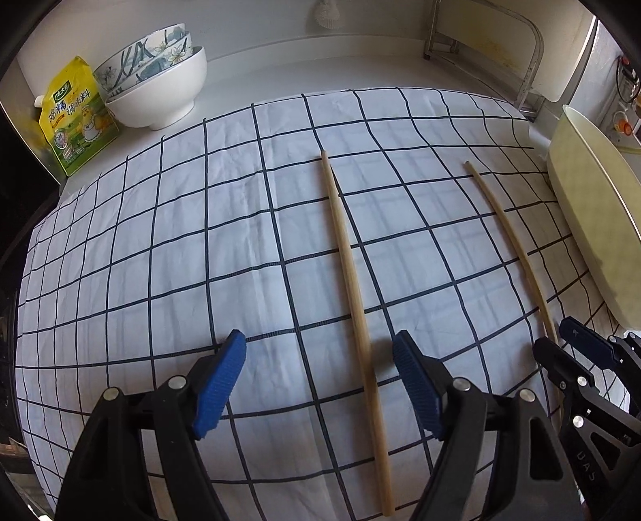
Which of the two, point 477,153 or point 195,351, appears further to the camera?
point 477,153

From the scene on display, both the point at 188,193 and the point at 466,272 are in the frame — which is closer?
the point at 466,272

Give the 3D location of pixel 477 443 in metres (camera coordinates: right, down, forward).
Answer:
(0.042, 0.048, 0.042)

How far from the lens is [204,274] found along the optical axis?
13.9 centimetres

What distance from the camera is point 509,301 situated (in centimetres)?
12.5

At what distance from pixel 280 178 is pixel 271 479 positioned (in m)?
0.19

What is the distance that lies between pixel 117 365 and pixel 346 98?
280mm

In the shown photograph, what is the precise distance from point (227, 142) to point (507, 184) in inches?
9.80

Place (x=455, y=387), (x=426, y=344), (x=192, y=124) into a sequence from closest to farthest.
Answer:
(x=455, y=387)
(x=426, y=344)
(x=192, y=124)

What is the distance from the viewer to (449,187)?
0.17 m

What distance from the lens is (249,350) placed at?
0.390 ft

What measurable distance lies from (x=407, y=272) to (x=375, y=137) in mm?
124

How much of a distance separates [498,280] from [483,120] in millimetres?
189

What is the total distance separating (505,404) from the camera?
0.194ft

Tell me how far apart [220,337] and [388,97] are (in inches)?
9.44

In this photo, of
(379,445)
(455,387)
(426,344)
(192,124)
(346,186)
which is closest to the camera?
(455,387)

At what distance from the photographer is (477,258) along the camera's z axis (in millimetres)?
139

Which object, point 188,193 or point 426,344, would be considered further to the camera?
point 188,193

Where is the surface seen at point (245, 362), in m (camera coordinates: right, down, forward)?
(-0.039, 0.053, 0.117)

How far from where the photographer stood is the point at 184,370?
0.375 ft

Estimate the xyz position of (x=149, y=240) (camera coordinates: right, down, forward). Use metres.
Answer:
(-0.127, -0.016, 0.152)

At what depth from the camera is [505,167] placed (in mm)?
179

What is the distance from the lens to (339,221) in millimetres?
148
